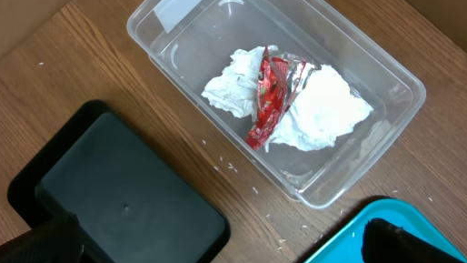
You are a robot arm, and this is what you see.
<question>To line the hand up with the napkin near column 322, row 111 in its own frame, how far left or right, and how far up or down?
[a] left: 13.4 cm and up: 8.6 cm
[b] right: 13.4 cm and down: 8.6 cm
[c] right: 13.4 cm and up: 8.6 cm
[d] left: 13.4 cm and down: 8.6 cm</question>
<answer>b</answer>
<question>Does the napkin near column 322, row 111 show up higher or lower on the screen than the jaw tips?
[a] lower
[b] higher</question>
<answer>b</answer>
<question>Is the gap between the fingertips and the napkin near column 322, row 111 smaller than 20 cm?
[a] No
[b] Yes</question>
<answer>a</answer>
